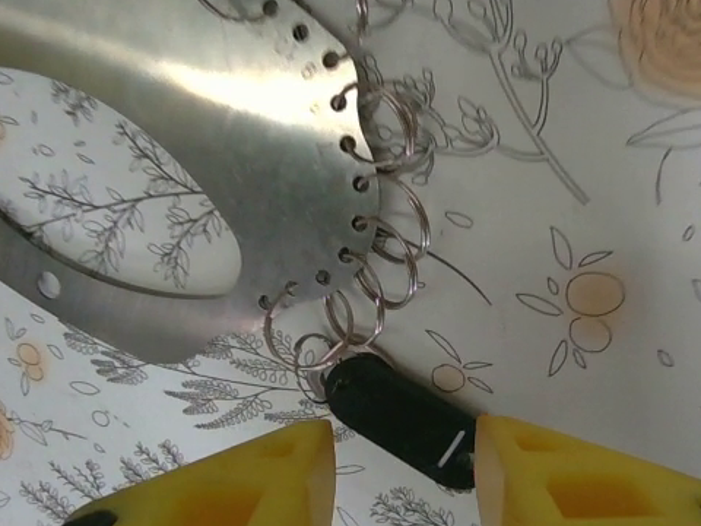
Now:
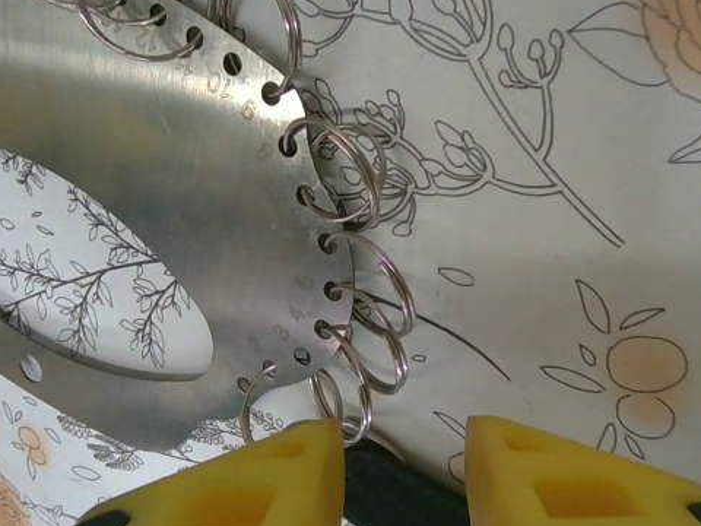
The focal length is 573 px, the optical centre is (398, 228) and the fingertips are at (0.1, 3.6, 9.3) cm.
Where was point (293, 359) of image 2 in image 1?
[314, 280]
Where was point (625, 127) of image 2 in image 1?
[598, 116]
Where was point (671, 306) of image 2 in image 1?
[617, 250]
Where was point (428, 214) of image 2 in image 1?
[443, 168]
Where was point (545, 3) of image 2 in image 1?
[552, 19]
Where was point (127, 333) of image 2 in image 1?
[153, 256]
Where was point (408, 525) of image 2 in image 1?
[396, 422]
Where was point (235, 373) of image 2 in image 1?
[258, 292]
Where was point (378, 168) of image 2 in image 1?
[414, 127]
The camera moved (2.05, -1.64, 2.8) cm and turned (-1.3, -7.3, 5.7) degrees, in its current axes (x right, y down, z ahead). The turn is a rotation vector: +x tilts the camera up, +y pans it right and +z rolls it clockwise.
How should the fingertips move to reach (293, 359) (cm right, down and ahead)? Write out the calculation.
Match in image 1: (314, 280)
Lens distortion: small
Corrected for the turn = (314, 280) rotated by (1.3, 7.3, -5.7) degrees = (392, 271)
Parallax in x = 392 - 293 = 99 px
Pixels from centre = 392 - 398 = -6 px
Depth = (focal length × move right - pixels from centre × move ahead) / parallax = (573 × 2.05 - (-6) × 2.8) / 99 = (1174.65 - (-16.8)) / 99 = 1191.45 / 99 = 12.0 cm
Right of the camera = (x - centre x) × depth / focal length = (293 - 398) × 12.0 / 573 = -2.2 cm
Down from the camera = (y - centre y) × depth / focal length = (359 - 228) × 12.0 / 573 = 2.7 cm
From the fingertips = (right, down, depth) - fingertips = (-2.2, 2.7, 12.0) - (0.1, 3.6, 9.3) = (-2.3, -0.9, 2.7) cm
Between the fingers? no
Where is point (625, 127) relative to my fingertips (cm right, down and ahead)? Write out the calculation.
Match in image 1: (598, 116)
Lens distortion: small
Corrected for the turn = (598, 116) rotated by (1.3, 7.3, -5.7) degrees = (672, 72)
Parallax in y = 72 - 127 = -55 px
Pixels from centre = 72 - 228 = -156 px
Depth = (focal length × move down - pixels from centre × move ahead) / parallax = (573 × (-1.64) - (-156) × 2.8) / (-55) = (-939.72 - (-436.8)) / (-55) = -502.92 / (-55) = 9.1 cm
Right of the camera = (x - centre x) × depth / focal length = (625 - 398) × 9.1 / 573 = 3.6 cm
Down from the camera = (y - centre y) × depth / focal length = (127 - 228) × 9.1 / 573 = -1.6 cm
From the fingertips = (right, down, depth) - fingertips = (3.6, -1.6, 9.1) - (0.1, 3.6, 9.3) = (3.5, -5.2, -0.2) cm
Between the fingers? no
